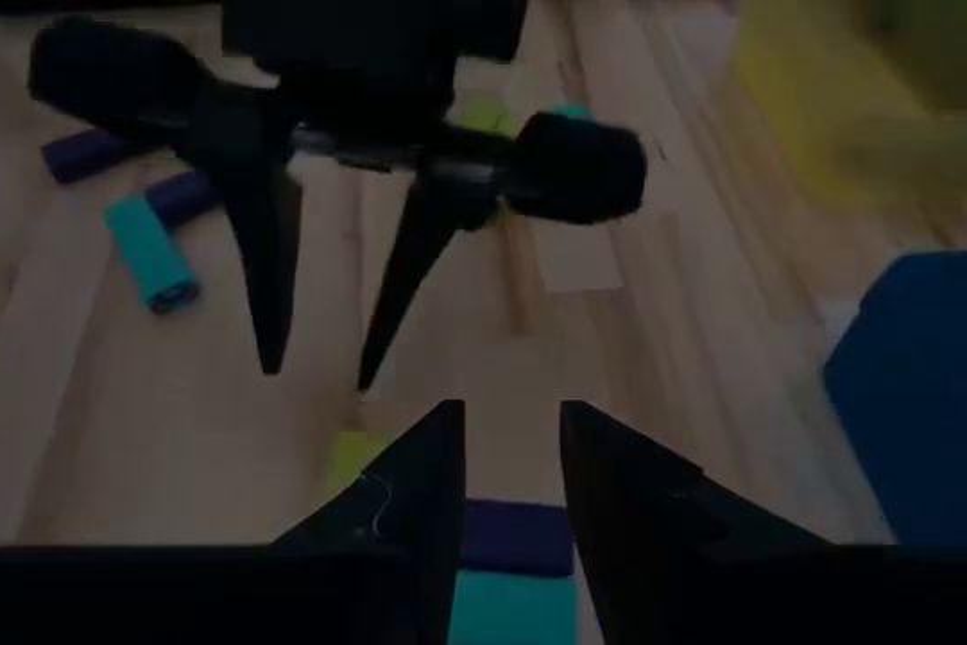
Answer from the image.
<question>Viewing this photo the right way up, on which side of the purple bar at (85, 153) does the purple block at (518, 534) appear: right or left?</question>
<answer>right</answer>
<question>If the camera rolled a full turn around its lens axis, which side of the image would the purple bar be on, right or left?</question>
<answer>left</answer>
<question>If you convert top-origin pixel y to y-up coordinates using y' = height - y, which has the smaller y', the purple block at (518, 534) or the purple bar?</question>
<answer>the purple block</answer>
<question>If detections are sorted by top-left-origin y in ascending order, which comes first, the purple bar or the purple block at (518, 534)?</question>
<answer>the purple bar</answer>
